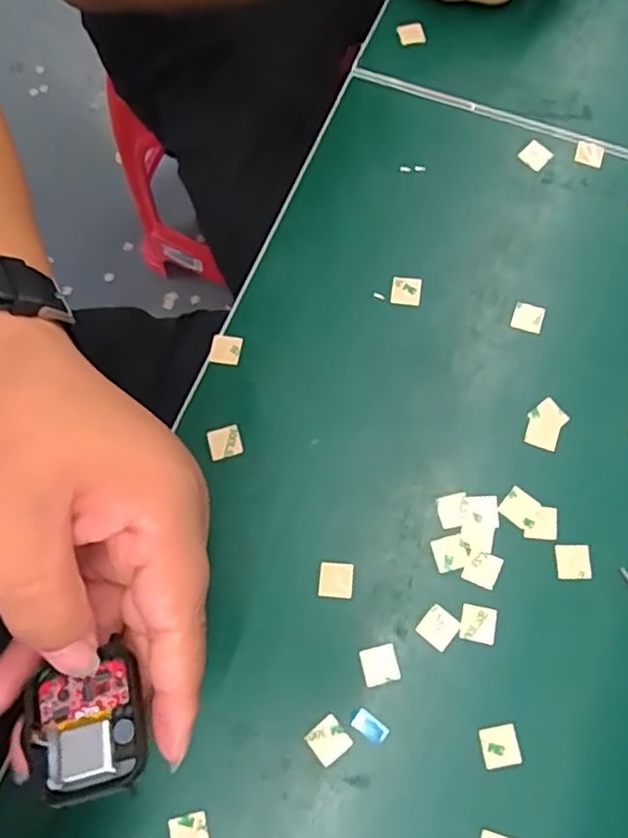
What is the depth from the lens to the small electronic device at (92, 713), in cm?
20.9
